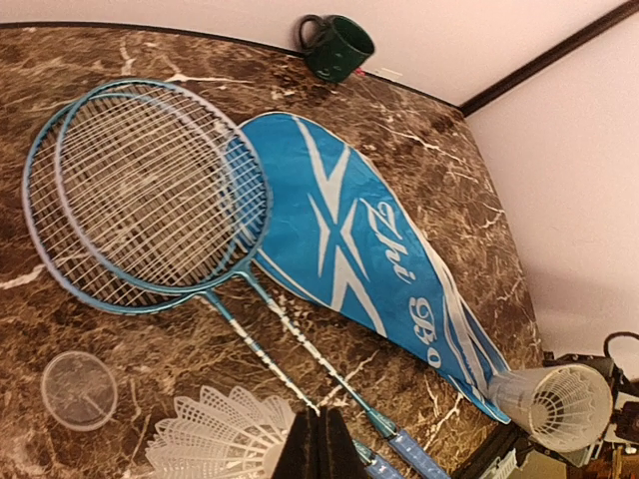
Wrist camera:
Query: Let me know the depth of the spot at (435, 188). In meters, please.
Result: 0.600 m
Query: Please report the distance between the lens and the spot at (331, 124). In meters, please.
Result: 0.492 m
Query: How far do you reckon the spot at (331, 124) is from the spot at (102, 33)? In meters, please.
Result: 0.351 m
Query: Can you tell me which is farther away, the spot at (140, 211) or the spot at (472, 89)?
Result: The spot at (472, 89)
